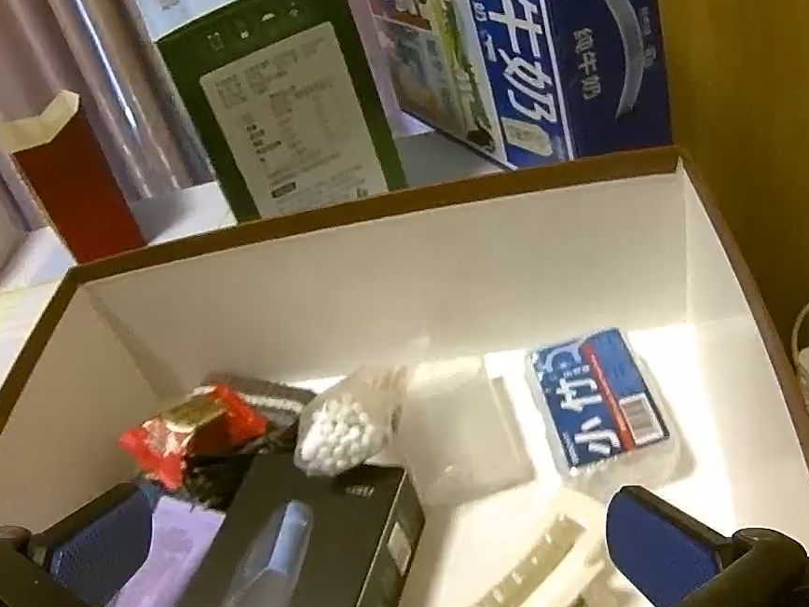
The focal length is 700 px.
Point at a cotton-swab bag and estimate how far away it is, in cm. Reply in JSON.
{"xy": [349, 420], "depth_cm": 29.7}
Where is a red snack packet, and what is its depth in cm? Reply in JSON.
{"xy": [191, 430], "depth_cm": 36.0}
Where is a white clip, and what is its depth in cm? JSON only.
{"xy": [531, 588], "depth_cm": 26.6}
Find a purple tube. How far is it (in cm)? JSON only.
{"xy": [168, 565], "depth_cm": 31.7}
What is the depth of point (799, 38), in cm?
52.7
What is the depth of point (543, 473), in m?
0.334
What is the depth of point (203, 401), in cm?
38.8
